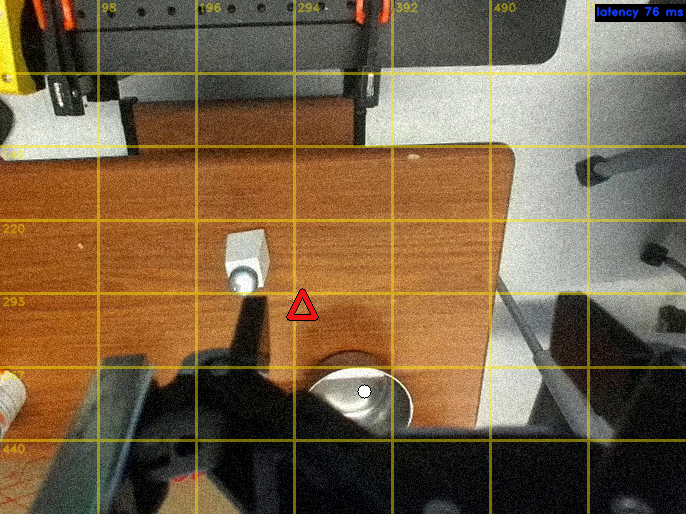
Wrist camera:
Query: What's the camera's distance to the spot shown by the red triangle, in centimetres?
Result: 53.3
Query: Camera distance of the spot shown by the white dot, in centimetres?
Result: 58.1
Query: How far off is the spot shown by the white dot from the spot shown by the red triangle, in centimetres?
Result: 12.9
